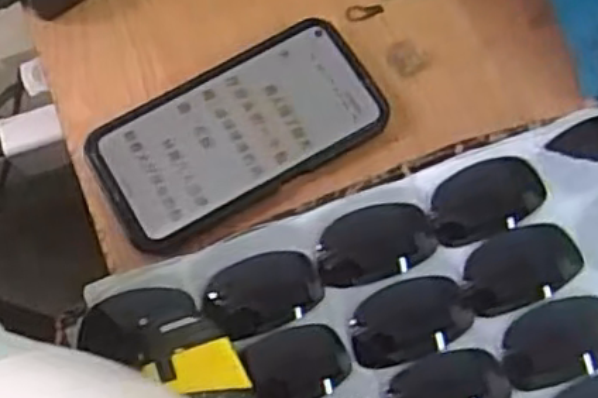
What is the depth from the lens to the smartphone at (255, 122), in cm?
49.3
